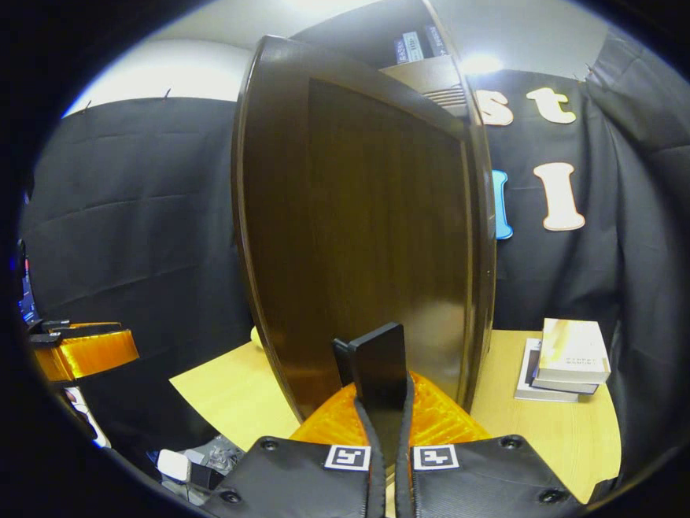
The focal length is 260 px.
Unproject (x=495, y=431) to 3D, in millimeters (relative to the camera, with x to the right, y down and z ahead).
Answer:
(276, 390, 317)

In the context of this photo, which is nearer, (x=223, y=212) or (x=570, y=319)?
(x=570, y=319)

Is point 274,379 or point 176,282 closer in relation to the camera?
point 274,379

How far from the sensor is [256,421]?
17.89 inches

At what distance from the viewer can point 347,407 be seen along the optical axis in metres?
0.10

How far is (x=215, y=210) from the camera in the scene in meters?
1.18

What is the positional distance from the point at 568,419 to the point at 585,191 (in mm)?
873

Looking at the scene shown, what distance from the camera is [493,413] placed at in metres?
0.37

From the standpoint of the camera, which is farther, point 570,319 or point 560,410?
point 570,319

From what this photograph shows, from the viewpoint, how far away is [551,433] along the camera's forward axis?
0.24 m

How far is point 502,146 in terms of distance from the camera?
0.76m

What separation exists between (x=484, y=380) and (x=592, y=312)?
0.60m

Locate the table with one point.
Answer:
[230,397]

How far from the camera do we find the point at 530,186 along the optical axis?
72.1 cm

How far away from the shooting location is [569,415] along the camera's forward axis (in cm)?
26.2

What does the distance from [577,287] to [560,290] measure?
0.238ft

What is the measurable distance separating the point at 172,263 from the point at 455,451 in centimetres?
133.1

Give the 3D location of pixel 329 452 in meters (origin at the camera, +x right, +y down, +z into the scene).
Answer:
(-0.010, 0.073, 0.062)
